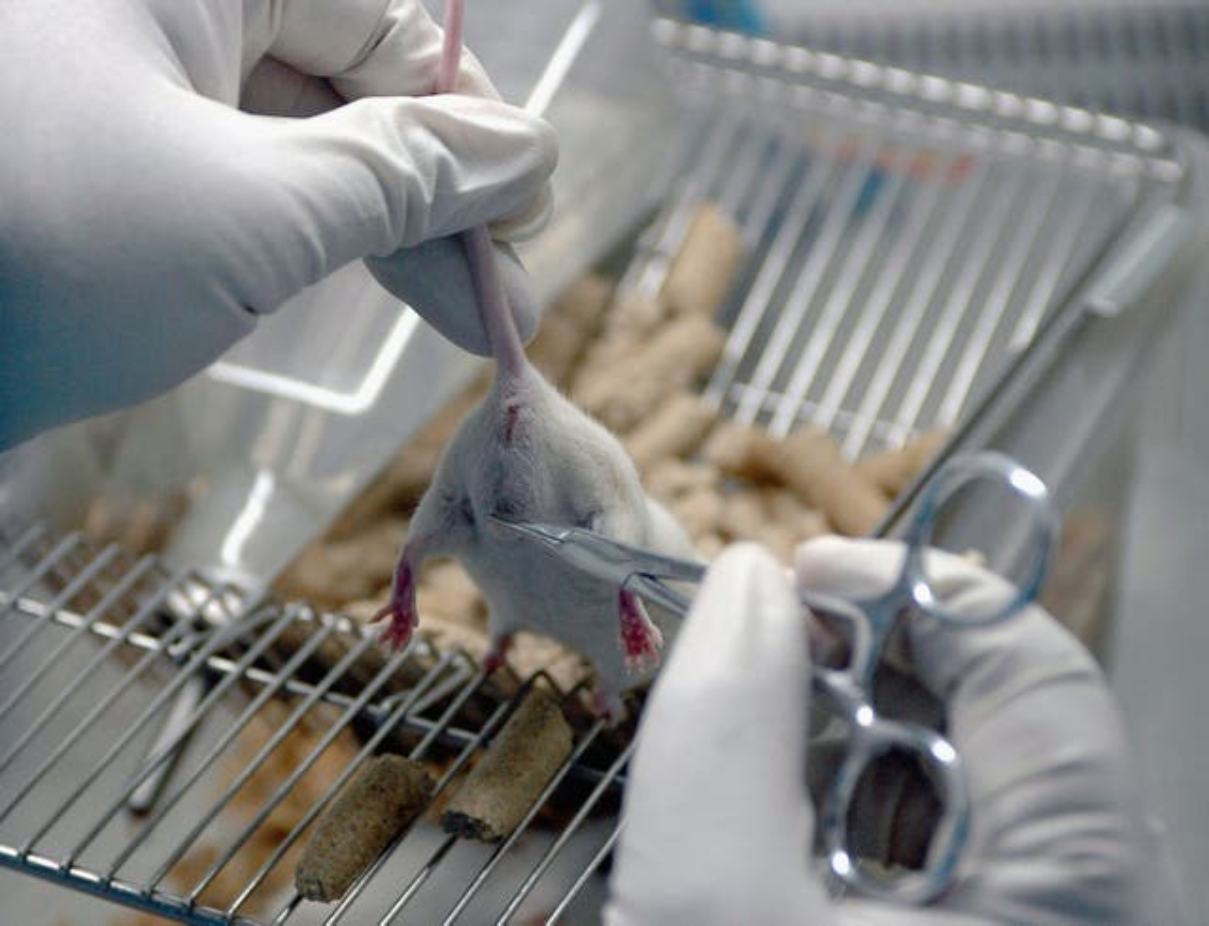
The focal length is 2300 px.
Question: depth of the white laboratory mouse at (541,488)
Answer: Roughly 17.0 in

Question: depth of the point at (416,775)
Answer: Roughly 18.4 in

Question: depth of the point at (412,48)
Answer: Roughly 17.0 in

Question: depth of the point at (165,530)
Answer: Roughly 22.7 in

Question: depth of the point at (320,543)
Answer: Roughly 21.6 in

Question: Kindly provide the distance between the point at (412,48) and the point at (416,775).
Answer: Roughly 5.7 in

